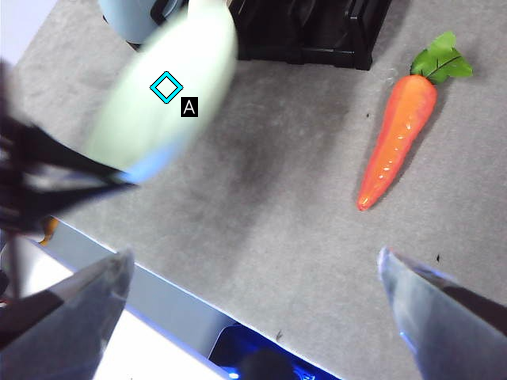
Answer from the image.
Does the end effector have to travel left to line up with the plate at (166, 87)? yes
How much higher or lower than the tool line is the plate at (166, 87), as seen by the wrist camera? up 3.8cm
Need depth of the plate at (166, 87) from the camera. 35.5cm
